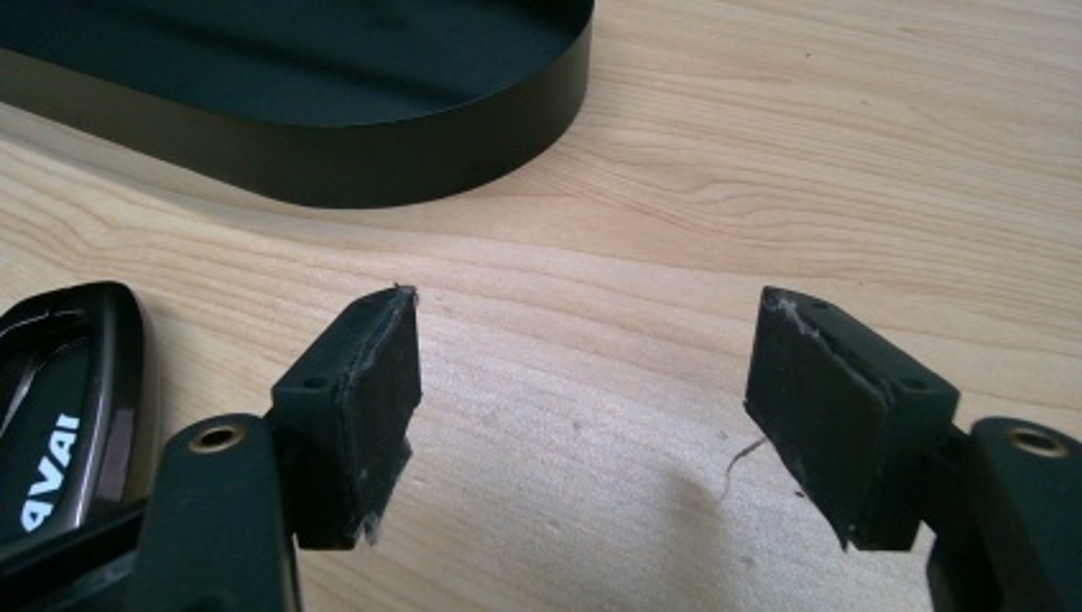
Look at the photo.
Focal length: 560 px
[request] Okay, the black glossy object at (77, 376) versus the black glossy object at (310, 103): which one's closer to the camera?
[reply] the black glossy object at (77, 376)
